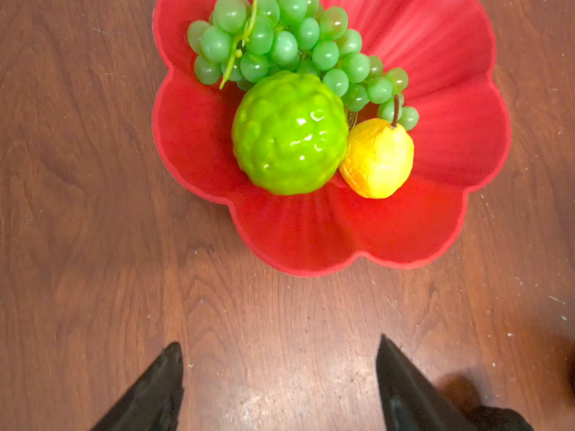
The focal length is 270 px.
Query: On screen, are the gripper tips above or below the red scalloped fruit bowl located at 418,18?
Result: Below
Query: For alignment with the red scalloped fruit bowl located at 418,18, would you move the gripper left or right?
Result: Right
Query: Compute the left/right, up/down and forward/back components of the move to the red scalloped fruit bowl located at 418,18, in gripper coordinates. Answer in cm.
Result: Right: 11.7 cm, up: 11.0 cm, forward: 20.4 cm
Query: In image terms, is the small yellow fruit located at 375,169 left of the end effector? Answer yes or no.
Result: No
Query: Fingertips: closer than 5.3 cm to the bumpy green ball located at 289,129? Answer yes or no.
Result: No
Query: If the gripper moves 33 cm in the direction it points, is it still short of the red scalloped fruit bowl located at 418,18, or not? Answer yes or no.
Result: No
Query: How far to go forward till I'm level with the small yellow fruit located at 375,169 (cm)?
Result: About 11.5 cm
